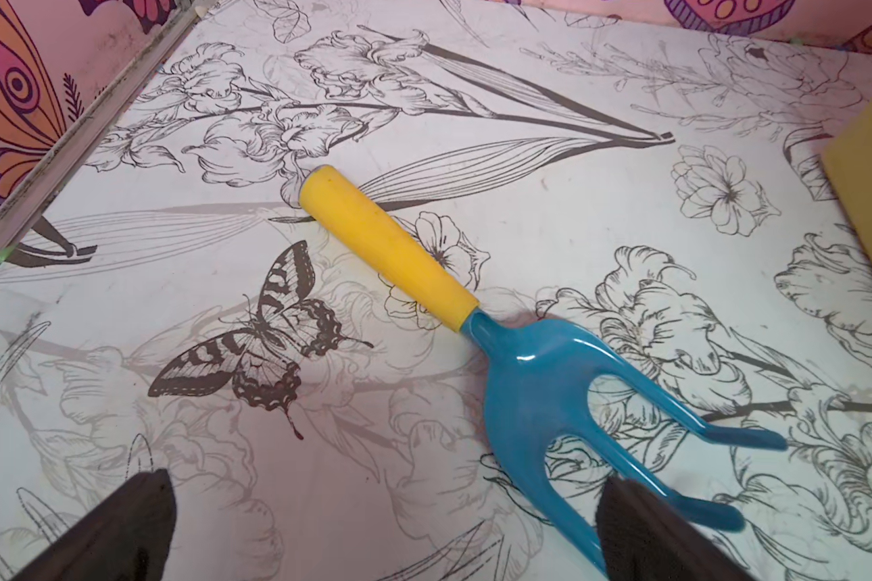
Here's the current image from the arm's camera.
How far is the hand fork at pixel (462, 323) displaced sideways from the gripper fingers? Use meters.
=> It's 0.031 m right.
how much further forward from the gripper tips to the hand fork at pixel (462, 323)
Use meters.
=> I'd say 0.096 m.
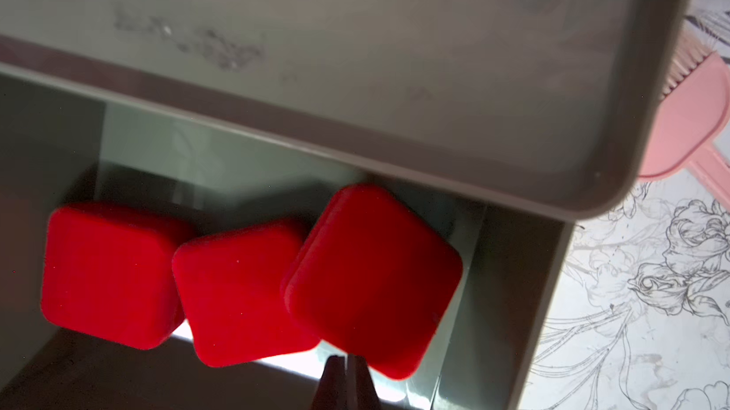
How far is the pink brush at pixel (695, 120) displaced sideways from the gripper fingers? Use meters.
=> It's 0.302 m right.
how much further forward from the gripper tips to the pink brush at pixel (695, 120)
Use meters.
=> I'd say 0.202 m.
